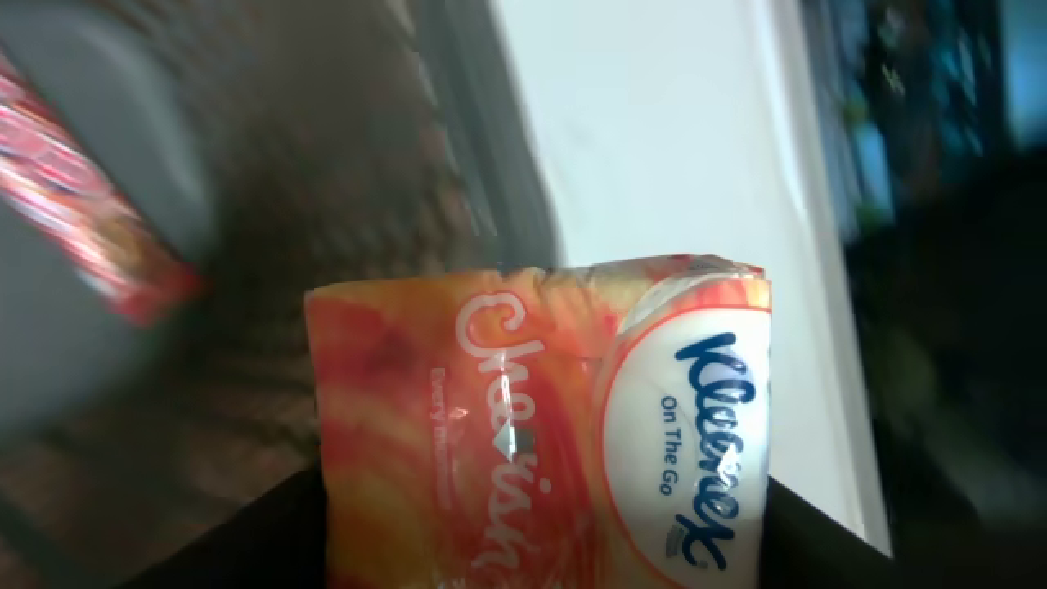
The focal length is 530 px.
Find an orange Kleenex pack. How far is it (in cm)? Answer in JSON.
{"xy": [540, 408], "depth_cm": 7.7}
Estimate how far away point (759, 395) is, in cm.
7.1
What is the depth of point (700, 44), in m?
0.469
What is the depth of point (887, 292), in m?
0.506
